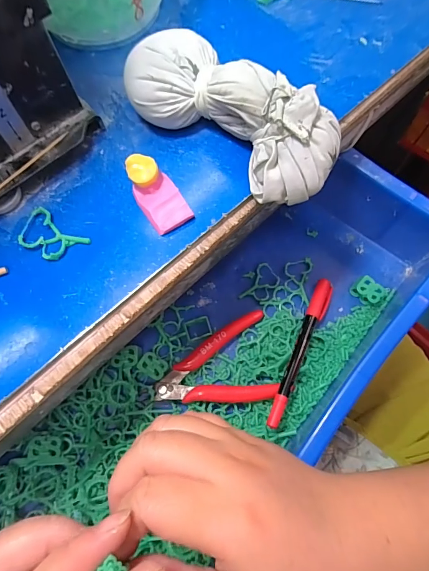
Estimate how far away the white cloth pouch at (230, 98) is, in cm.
21.7
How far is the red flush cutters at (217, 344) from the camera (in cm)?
31.4
